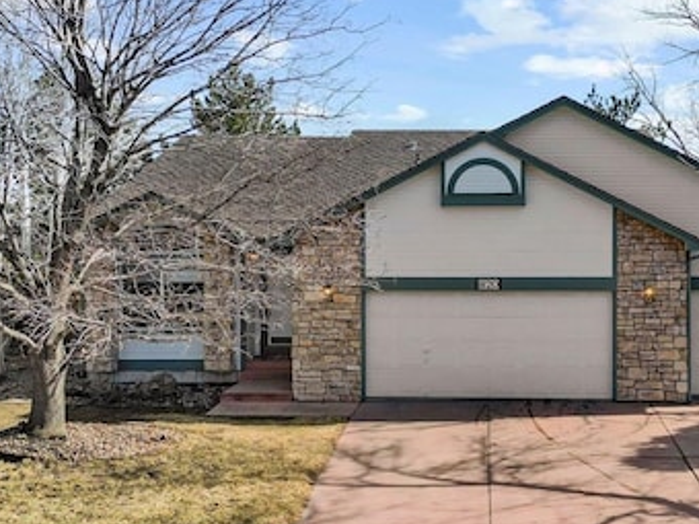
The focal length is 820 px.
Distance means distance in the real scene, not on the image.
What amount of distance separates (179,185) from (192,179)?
0.89 feet

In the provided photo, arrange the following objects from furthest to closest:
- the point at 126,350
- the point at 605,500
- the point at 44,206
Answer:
the point at 126,350
the point at 44,206
the point at 605,500

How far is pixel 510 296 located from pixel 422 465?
180 inches

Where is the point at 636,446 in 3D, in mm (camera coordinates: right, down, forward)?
(3991, 2592, 11033)

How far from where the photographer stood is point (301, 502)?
30.0 feet

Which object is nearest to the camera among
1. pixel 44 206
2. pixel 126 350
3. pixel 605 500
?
pixel 605 500

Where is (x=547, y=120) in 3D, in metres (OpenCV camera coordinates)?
(3.69, -2.65, 14.94)

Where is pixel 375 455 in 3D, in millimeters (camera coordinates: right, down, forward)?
(361, 2609, 11147)

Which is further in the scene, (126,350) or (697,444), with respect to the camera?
(126,350)

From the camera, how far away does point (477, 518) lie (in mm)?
8461

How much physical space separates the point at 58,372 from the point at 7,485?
5.74 feet

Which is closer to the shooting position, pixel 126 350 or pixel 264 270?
pixel 264 270

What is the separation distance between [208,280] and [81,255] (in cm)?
464

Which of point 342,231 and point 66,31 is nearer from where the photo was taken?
point 66,31

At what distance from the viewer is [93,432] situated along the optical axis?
11.6m

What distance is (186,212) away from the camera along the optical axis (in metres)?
11.2

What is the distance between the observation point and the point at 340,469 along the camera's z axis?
10.5 meters

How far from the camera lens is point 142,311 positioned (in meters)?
10.5

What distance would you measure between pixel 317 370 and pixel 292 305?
1245 millimetres

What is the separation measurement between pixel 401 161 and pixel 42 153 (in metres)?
9.71

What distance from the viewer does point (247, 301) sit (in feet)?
36.8

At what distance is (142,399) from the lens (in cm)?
1557

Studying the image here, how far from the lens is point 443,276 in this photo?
14327 mm
